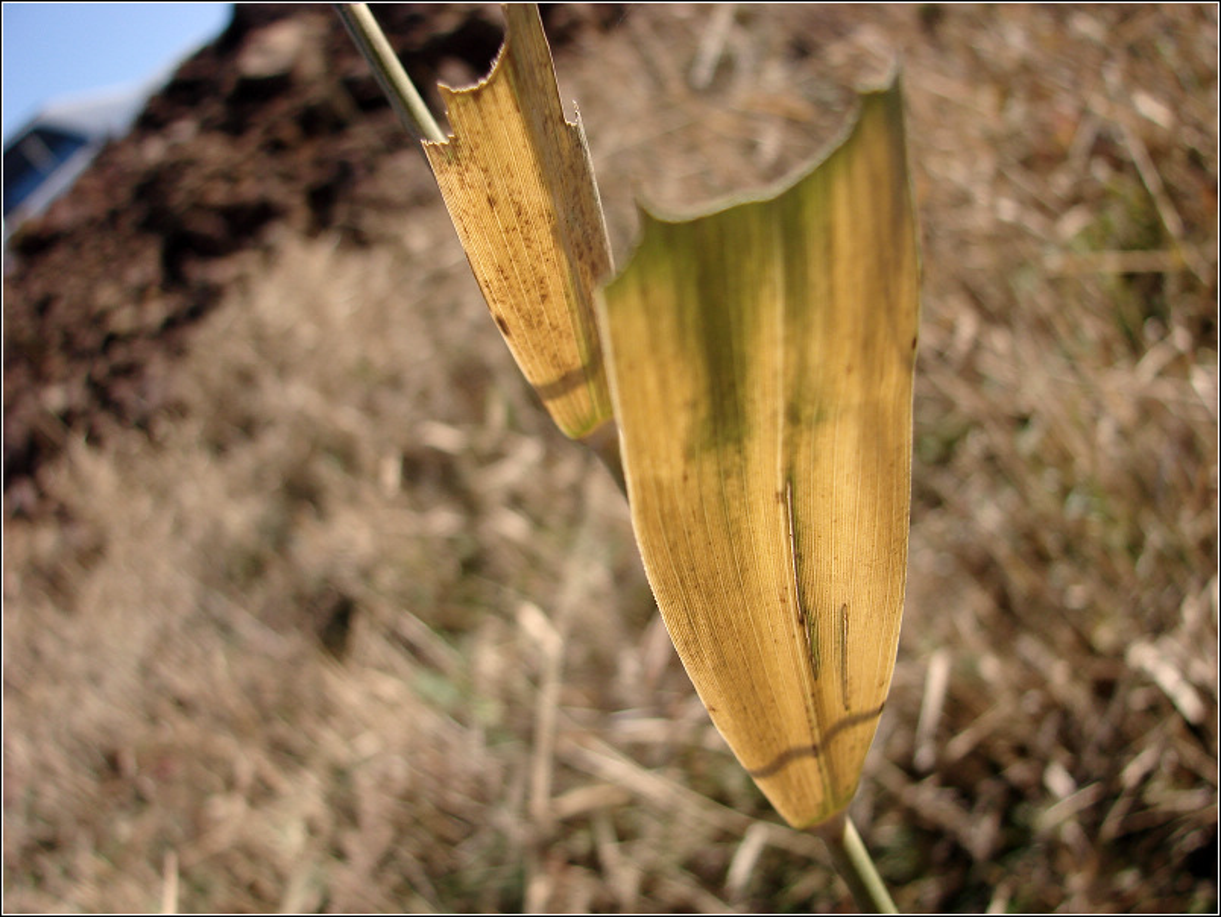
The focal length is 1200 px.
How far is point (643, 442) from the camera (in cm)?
9.4
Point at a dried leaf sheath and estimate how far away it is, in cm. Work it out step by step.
Pixel: (779, 451)
Opposite edges: (779, 809), (864, 99)
Apparent size = √((864 − 779)² + (809 − 99)²) = 715 px
Real size ≈ 6.0 cm
Distance = focal length × real size ÷ apparent size = 1200 × 6.0 ÷ 715 = 10.1 cm
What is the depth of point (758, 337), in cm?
9.3
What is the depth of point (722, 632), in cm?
11.5
